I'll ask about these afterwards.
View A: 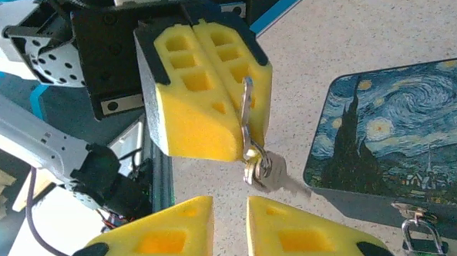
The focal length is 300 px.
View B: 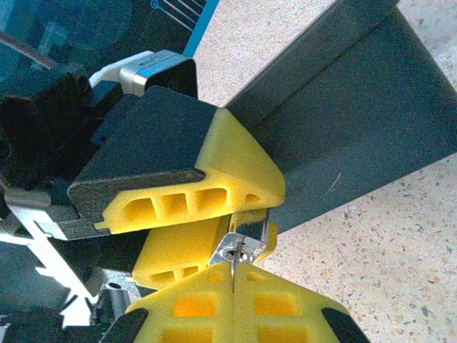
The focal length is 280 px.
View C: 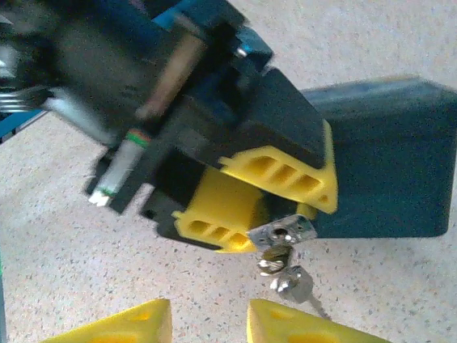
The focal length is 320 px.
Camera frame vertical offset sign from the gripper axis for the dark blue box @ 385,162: up
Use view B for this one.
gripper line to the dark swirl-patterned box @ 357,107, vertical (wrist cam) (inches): 1.9 up
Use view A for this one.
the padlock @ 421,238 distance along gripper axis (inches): 4.1
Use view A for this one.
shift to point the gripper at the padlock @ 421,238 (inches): 6.3 to the right / 5.5 down
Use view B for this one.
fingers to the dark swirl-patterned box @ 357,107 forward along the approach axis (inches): 1.5
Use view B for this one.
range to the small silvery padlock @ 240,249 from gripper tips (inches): 0.4
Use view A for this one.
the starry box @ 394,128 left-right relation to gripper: right
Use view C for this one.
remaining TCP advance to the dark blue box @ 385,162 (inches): 3.2
